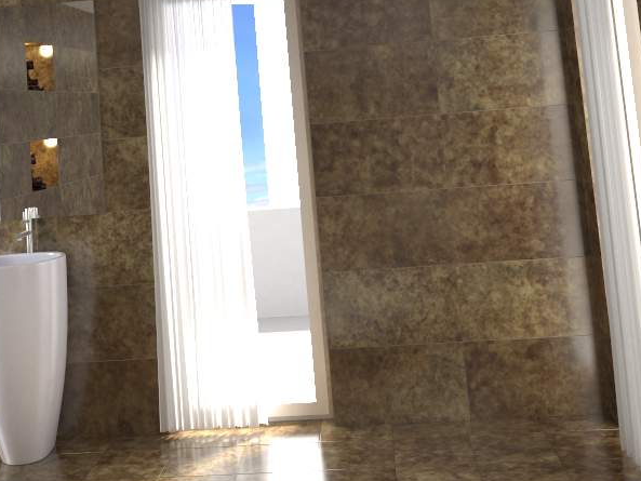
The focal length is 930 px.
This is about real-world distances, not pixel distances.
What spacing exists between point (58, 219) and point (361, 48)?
1740mm

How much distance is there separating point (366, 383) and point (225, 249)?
0.92 metres

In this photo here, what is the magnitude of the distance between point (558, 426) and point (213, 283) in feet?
5.54

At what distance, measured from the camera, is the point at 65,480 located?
14.3ft

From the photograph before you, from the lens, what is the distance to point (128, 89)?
4628 mm

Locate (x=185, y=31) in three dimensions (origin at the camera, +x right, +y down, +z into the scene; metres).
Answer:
(-0.67, -1.02, 4.57)

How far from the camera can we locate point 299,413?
491 cm

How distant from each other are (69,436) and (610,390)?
2567mm

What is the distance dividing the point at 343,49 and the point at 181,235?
3.96 feet

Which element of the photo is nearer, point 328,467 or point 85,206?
point 328,467

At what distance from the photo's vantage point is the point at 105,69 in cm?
462

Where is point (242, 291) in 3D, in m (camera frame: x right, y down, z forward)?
(-0.38, 0.23, 4.69)

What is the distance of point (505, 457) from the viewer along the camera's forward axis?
429 centimetres

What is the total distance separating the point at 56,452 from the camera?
4.70 metres

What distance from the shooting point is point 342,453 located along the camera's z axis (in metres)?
4.46

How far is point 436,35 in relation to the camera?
452 centimetres

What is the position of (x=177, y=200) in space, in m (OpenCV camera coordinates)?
(-0.70, -0.19, 4.65)

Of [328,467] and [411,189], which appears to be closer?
[328,467]

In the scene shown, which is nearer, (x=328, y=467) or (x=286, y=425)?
(x=328, y=467)

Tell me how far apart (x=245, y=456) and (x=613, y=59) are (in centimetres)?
235

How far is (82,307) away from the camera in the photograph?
4.79m
